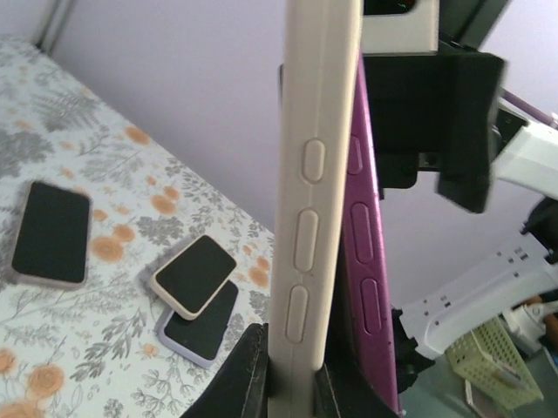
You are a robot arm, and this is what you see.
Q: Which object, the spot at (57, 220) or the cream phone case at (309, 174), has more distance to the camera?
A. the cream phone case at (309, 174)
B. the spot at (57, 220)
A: B
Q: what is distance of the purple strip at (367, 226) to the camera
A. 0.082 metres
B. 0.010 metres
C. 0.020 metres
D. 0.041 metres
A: A
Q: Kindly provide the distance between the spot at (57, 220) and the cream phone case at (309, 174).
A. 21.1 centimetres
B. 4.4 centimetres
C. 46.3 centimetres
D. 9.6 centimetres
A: C
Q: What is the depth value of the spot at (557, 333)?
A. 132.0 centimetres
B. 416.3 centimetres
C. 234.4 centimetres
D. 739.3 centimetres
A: A
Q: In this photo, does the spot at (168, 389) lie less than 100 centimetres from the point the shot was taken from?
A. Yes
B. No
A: A
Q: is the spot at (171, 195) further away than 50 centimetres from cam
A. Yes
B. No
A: A
